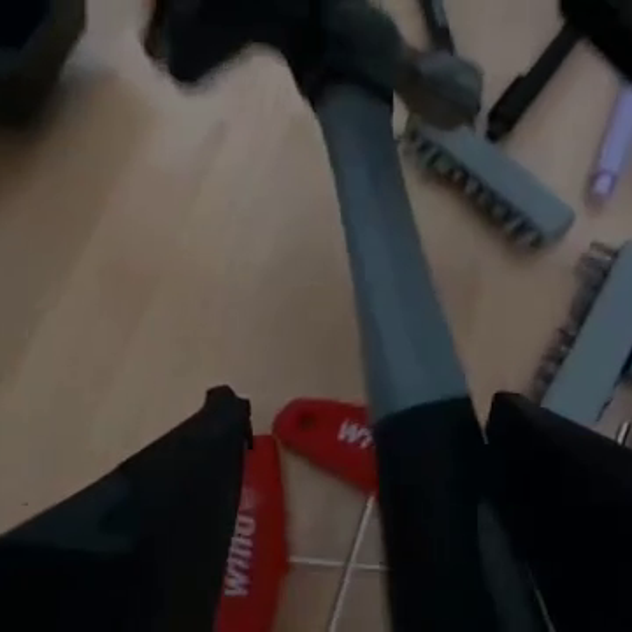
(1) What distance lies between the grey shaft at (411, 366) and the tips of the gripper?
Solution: 0.6 inches
